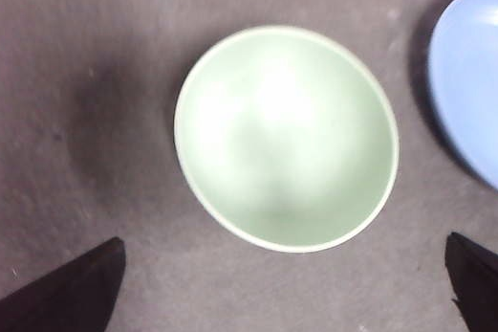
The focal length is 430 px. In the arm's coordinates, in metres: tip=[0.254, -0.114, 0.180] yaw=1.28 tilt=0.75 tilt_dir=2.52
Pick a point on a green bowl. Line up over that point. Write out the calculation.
Green bowl: pixel (287, 140)
Going straight down, the gripper lands at: (213, 275)
Gap right in the image ≈ 0.046 m
Gap up in the image ≈ 0.093 m
Image right, in the arm's axes = (cos(yaw), sin(yaw)) = (cos(1.28), sin(1.28)) = (0.287, 0.958)
Image up, in the arm's axes = (-sin(yaw), cos(yaw)) = (-0.958, 0.287)
Move = gap right * image right + gap up * image up = 0.046 * (0.287, 0.958) + 0.093 * (-0.958, 0.287) = (-0.076, 0.071) m
Target = tip + move = (0.254, -0.114) + (-0.076, 0.071) = (0.178, -0.043) m
Distance to move = sqrt((-0.076)^2 + 0.071^2) = 0.104 m
Lined up before moving (within 0.02 m)? 0.104 >= 0.02, so no
